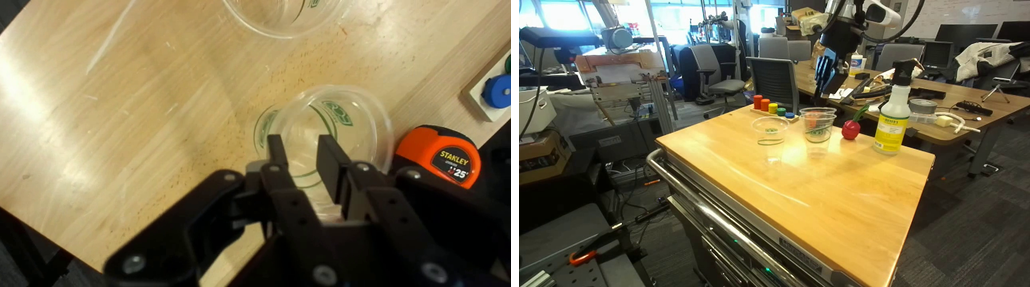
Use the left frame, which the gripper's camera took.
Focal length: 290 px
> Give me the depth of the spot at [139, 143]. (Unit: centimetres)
31
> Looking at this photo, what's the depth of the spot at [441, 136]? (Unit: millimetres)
297
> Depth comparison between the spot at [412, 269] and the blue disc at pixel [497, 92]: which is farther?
blue disc at pixel [497, 92]
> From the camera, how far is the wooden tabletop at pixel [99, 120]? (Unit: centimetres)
30
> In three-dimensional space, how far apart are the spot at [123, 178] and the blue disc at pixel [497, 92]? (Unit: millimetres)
415
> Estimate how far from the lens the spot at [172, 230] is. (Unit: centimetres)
9
